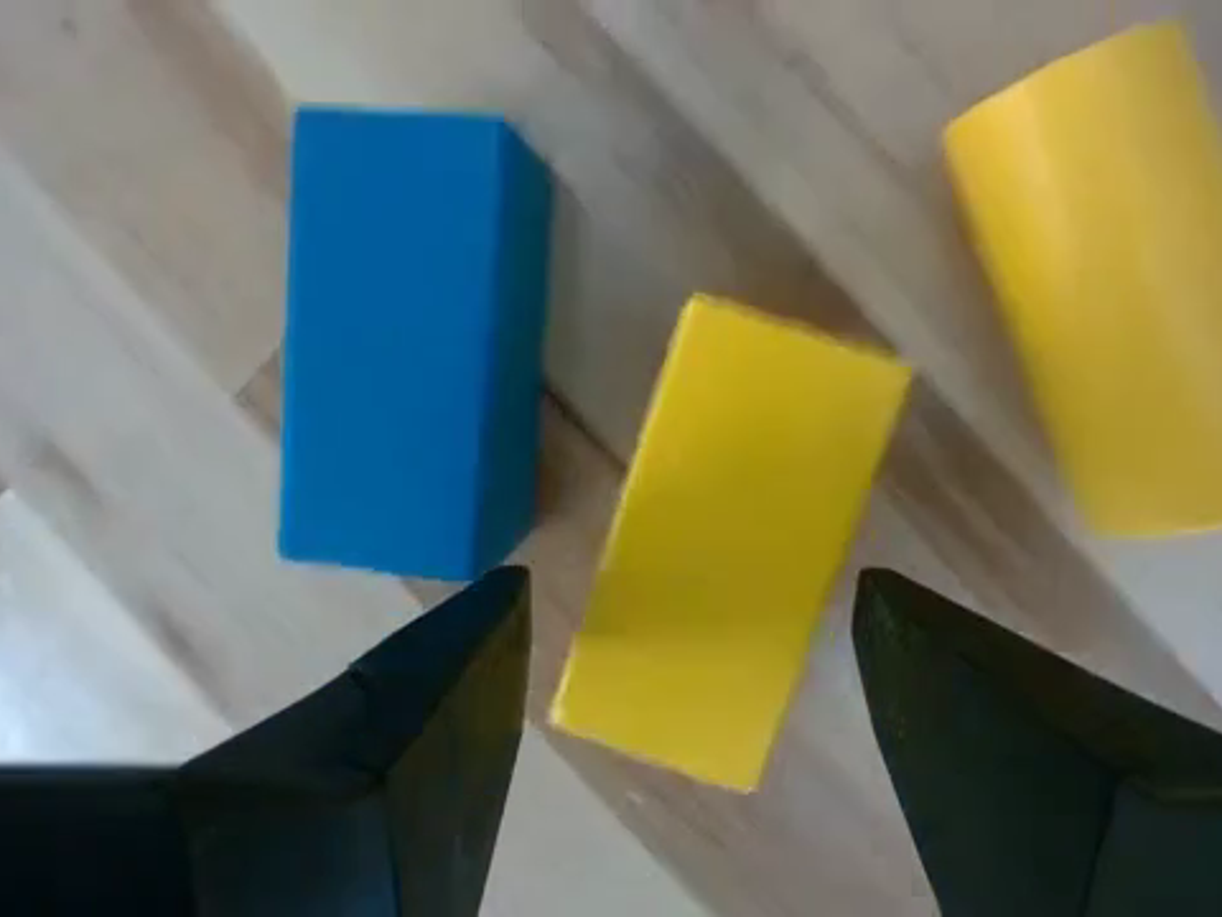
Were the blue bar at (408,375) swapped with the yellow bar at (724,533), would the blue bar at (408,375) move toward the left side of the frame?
no

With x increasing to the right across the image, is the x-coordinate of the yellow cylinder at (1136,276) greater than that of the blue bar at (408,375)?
yes

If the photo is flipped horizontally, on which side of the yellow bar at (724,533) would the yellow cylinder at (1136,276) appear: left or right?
left

